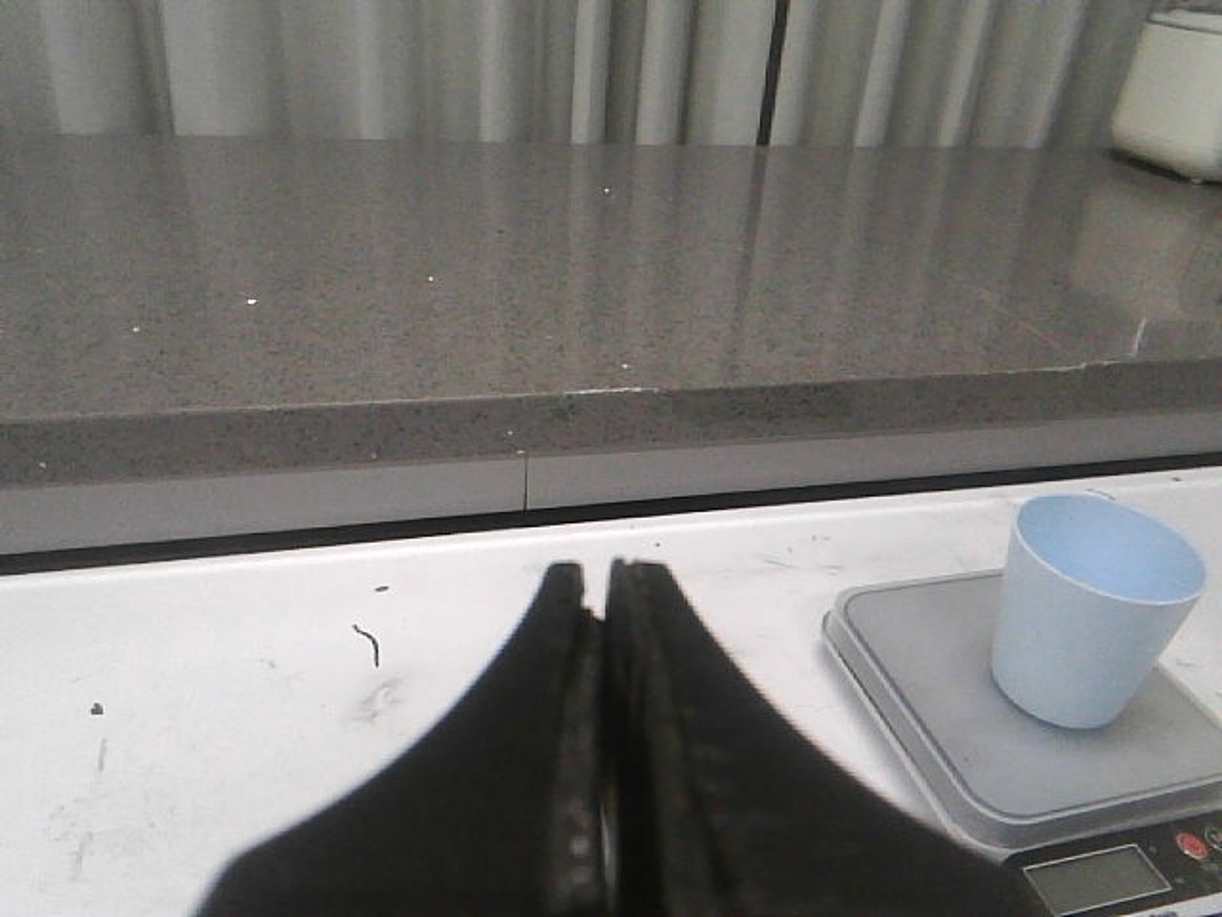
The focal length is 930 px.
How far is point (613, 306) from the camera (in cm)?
66.1
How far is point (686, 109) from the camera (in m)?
1.150
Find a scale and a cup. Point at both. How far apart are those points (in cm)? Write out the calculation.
Scale: at (1104, 812), depth: about 38.5 cm
Cup: at (1096, 635), depth: about 37.9 cm
Difference across the image: about 7.4 cm
Depth difference = 38.5 - 37.9 = 0.6 cm
Total distance = sqrt(difference across the image^2 + depth difference^2) = sqrt(7.4^2 + 0.6^2) = 7.4 cm
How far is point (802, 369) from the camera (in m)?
0.588
